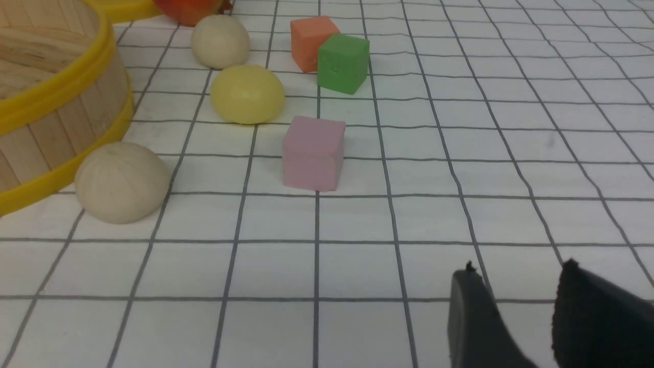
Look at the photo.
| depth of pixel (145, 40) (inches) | 17.4 |
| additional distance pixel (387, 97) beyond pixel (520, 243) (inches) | 3.9 |
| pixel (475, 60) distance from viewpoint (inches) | 15.6 |
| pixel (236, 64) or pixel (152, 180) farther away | pixel (236, 64) |
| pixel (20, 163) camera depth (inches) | 11.0 |
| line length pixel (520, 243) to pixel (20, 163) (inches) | 11.7 |
